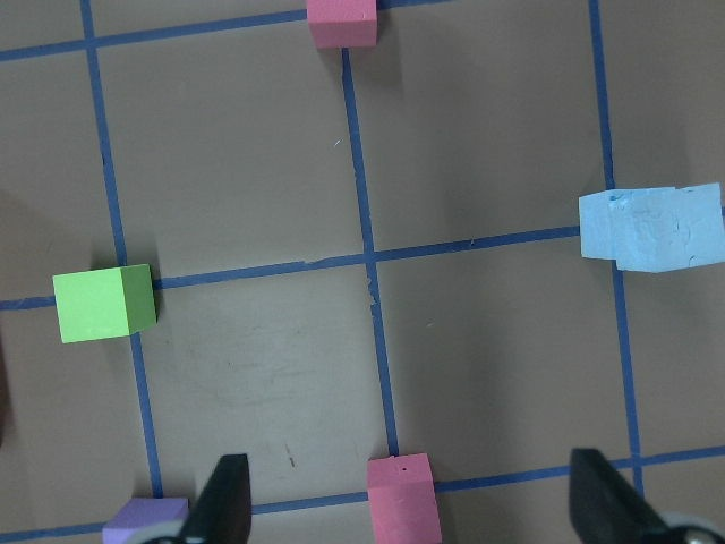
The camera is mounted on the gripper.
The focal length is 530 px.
Q1. How far from the camera would you say pixel <384, 516> is in centimeters? Just the number.
A1. 46.7

Q2. What's the depth to pixel <418, 248> in centimeters? Just the number.
A2. 51.3

Q3. Estimate the distance that separates pixel <469, 71> and pixel <384, 516>. Measure in centimeters. Just the number.
A3. 41.9

Q4. How far does pixel <88, 198> lie from the point of view of this shot in centimeters? Just the number.
A4. 51.3

Q5. Tell me the distance from the camera to pixel <370, 415>. Measure in centimeters. Just the number.
A5. 52.3

Q6. What's the distance from my viewpoint to pixel <330, 141> in centimeters? Just the number.
A6. 50.8

Q7. Can you measure pixel <330, 141> to pixel <88, 198> in centimeters? Just the number.
A7. 24.2

